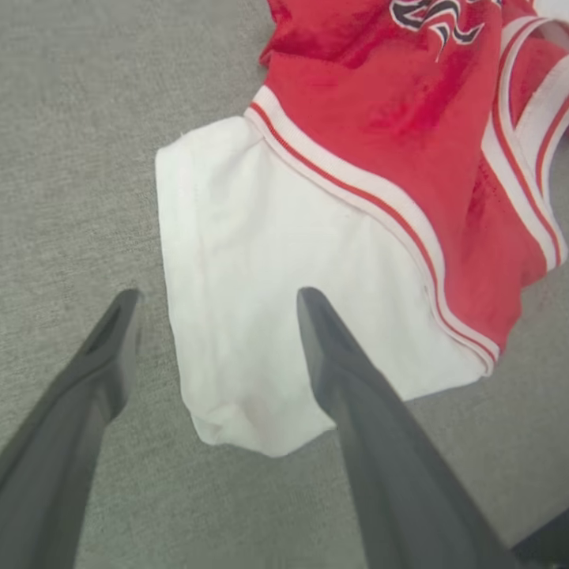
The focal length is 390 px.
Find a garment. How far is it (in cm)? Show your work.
Pixel: (361, 192)
Opposite edges: (209, 125), (519, 302)
Size in pixels = √((519 − 209)² + (302 − 125)²) = 357 px
Physical size ≈ 16.0 cm
Depth = focal length × physical size / size in pixels = 390 × 16.0 / 357 = 17.5 cm
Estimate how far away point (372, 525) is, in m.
0.062
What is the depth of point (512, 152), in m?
0.187
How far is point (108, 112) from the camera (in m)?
0.186
